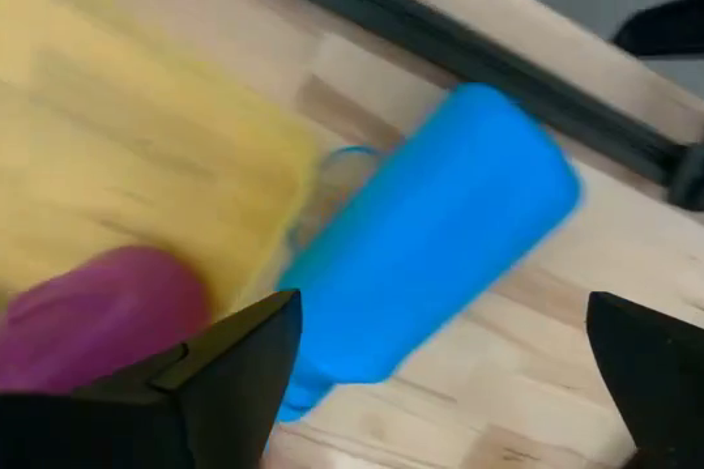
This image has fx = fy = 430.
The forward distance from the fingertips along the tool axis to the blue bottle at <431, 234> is 0.07 metres.
